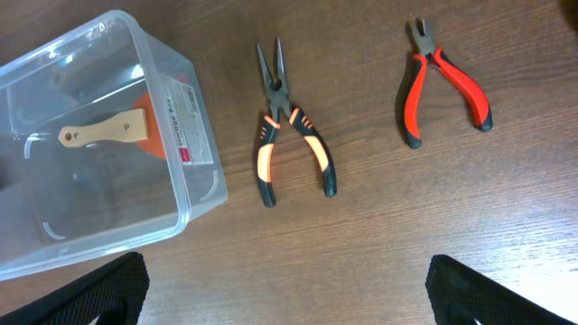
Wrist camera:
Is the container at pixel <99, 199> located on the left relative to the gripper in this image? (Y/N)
Y
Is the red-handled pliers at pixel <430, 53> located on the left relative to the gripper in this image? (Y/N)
N
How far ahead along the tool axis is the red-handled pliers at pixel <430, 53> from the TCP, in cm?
20.0 cm
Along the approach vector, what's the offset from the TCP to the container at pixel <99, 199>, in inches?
9.5 in
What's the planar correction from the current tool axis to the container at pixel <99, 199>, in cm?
23.7 cm to the left, then 12.4 cm down
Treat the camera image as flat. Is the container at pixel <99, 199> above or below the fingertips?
above
